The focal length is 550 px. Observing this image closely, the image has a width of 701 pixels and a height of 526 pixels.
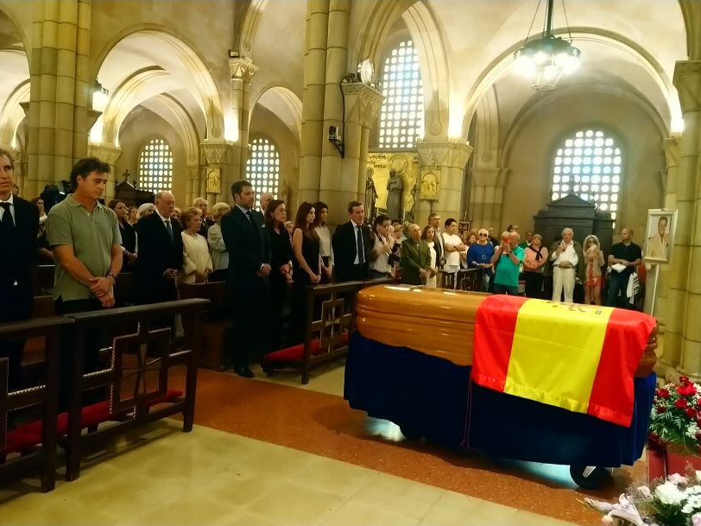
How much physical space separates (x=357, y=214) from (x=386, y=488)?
368 cm

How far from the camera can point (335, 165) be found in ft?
25.2

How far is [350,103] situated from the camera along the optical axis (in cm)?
760

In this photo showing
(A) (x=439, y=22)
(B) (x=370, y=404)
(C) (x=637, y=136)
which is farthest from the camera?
(C) (x=637, y=136)

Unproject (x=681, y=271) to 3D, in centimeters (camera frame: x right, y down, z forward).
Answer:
(331, 9, 548)

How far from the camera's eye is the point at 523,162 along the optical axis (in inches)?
724

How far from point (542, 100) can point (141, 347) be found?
17.2 meters

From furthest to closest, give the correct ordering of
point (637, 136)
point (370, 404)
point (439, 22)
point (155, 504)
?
point (637, 136) → point (439, 22) → point (370, 404) → point (155, 504)

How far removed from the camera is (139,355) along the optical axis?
3.35 m

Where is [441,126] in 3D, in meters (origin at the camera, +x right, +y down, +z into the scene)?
(2.16, -3.23, 12.98)

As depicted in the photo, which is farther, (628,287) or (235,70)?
(235,70)

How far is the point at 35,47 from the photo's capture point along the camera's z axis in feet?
31.6

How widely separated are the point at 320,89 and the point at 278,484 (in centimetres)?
601

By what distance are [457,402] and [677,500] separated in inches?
61.5

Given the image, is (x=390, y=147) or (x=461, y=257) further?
(x=390, y=147)

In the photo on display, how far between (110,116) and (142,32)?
6317 millimetres

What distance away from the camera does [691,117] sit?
5578mm

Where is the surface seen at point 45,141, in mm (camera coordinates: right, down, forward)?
(-5209, -2080, 9384)

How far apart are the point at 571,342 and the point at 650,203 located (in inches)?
621

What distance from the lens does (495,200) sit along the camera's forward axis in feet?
60.6

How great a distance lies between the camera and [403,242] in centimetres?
653

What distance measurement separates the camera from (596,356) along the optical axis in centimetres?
301

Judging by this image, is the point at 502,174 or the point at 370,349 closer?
the point at 370,349
